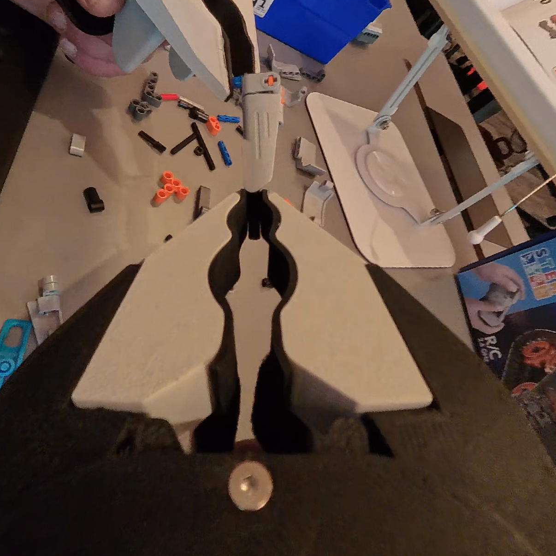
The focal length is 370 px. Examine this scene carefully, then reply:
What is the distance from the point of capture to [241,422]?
237 mm

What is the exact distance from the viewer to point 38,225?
0.205 m

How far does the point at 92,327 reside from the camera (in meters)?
0.077

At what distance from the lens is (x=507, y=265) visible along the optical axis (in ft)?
1.294

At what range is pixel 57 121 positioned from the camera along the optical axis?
232 millimetres

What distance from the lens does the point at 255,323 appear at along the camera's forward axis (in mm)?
267

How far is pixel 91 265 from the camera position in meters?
0.216

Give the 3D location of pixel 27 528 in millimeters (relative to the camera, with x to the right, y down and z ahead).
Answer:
(-31, 30, 48)

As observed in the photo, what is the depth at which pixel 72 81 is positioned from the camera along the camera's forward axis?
0.810 feet

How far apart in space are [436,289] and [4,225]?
15.21 inches

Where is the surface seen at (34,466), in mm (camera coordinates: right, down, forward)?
(-36, 27, 57)

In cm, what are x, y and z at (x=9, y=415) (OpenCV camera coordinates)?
(-4.4, 2.2, 6.2)

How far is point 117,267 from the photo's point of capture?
22.4cm
